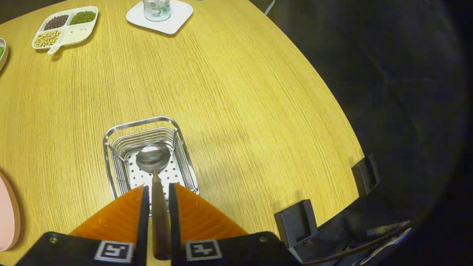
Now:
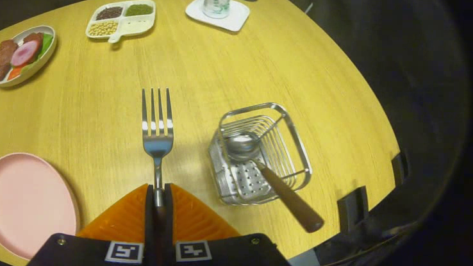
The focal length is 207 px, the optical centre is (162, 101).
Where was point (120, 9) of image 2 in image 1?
[66, 18]
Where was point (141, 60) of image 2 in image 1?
[77, 69]
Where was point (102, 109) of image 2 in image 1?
[38, 118]
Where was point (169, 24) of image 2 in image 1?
[109, 30]
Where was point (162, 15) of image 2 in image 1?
[104, 22]
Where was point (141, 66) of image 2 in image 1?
[75, 76]
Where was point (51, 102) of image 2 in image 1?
[0, 112]
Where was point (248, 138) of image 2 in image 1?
[156, 148]
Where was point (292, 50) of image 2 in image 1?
[234, 50]
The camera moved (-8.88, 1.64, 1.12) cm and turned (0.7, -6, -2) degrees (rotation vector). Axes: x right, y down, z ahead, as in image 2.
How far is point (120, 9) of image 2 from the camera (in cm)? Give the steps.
In image 1: (66, 18)
Lens distortion: too large to triangulate
Estimated depth ≈ 48.2 cm
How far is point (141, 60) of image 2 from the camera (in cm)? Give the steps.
In image 1: (77, 69)
Lens distortion: too large to triangulate
Estimated depth ≈ 38.1 cm
